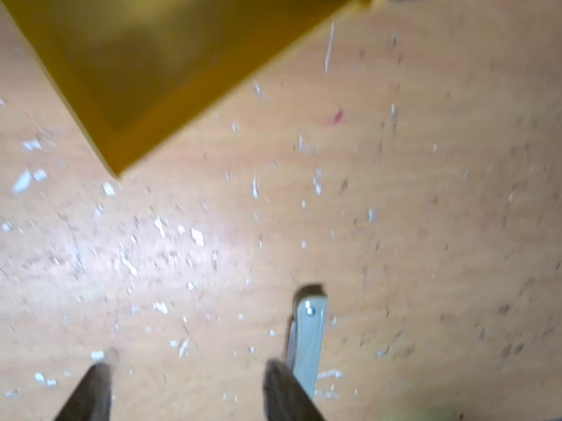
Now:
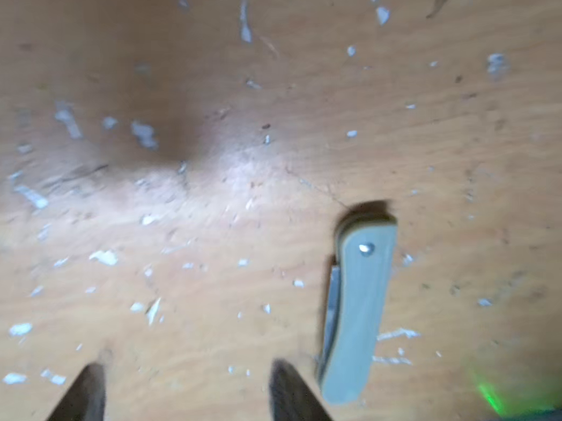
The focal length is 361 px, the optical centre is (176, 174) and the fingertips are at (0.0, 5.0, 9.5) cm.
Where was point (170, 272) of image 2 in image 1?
[198, 321]
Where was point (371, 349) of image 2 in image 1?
[314, 384]
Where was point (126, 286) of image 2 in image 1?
[170, 328]
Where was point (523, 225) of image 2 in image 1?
[396, 304]
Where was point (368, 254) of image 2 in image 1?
[312, 315]
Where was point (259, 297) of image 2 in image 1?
[248, 341]
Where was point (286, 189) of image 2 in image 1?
[268, 273]
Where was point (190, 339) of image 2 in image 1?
[202, 369]
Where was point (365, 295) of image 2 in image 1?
[310, 342]
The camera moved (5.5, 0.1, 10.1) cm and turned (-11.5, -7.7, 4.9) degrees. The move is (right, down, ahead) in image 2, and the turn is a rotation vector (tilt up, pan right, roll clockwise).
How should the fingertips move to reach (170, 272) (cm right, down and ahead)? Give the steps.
In image 1: (198, 321)
Lens distortion: small
Corrected for the turn = (198, 321) rotated by (11.5, 7.7, -4.9) degrees = (254, 240)
Shift in x = 254 - 170 = 84 px
Pixels from centre = 254 - 176 = 78 px
Depth = (focal length · move right - pixels from centre · move ahead) / shift = (361 · 5.5 - 78 · 10.1) / 84 = (1985.5 - 787.8) / 84 = 1197.7 / 84 = 14.3 cm
Right of the camera ≈ -0.2 cm
Down from the camera ≈ 3.6 cm
Offset = (right, down, depth) - fingertips = (-0.2, 3.6, 14.3) - (0.0, 5.0, 9.5) = (-0.2, -1.4, 4.8) cm
Between the fingers? no
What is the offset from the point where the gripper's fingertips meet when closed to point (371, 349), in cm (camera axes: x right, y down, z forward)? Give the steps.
In image 1: (314, 384)
Lens distortion: small, but non-square pixels can throw off triangulation
Depth by eye ≈ 16.3 cm
Right of the camera ≈ 8.8 cm
Down from the camera ≈ 7.4 cm
Offset = (right, down, depth) - fingertips = (8.8, 7.4, 16.3) - (0.0, 5.0, 9.5) = (8.8, 2.4, 6.8) cm
Between the fingers? no
